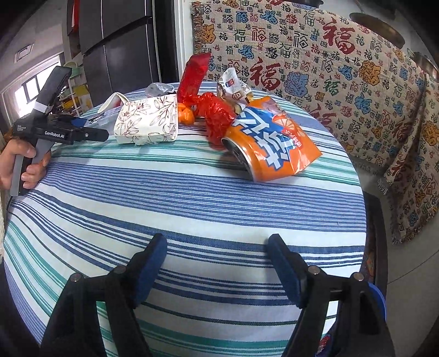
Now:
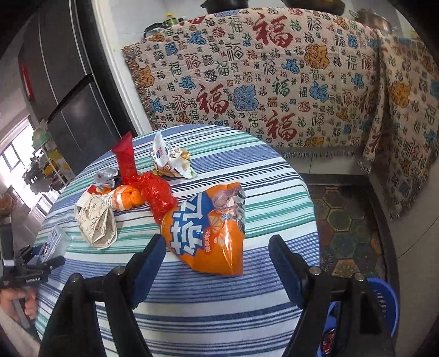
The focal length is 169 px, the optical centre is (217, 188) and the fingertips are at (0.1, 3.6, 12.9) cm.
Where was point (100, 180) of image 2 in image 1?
[152, 93]
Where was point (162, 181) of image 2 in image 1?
[227, 104]
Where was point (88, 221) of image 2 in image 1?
[142, 115]
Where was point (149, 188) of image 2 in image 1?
[211, 104]
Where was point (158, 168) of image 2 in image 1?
[225, 94]
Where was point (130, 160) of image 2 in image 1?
[199, 78]
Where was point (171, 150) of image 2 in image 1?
[241, 84]
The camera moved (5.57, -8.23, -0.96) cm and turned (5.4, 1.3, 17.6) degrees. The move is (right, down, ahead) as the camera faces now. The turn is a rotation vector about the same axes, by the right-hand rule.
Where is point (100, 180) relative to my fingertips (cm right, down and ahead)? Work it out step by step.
Same point in image 1: (152, 93)
Lens distortion: too large to triangulate
Estimated depth ~ 24.9 cm
Right of the camera ~ -20.8 cm
Down from the camera ~ -1.5 cm
From the fingertips = (right, down, depth) - fingertips = (-20.8, -1.5, 24.9) - (0.1, 3.6, 12.9) = (-20.9, -5.1, 12.0) cm
Is that point where the fingertips would close? no
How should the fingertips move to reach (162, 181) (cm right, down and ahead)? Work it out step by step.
Same point in image 1: (227, 104)
Lens distortion: too large to triangulate
Estimated depth ~ 23.0 cm
Right of the camera ~ -7.7 cm
Down from the camera ~ -1.0 cm
From the fingertips = (right, down, depth) - fingertips = (-7.7, -1.0, 23.0) - (0.1, 3.6, 12.9) = (-7.8, -4.6, 10.1) cm
Is that point where the fingertips would close? no
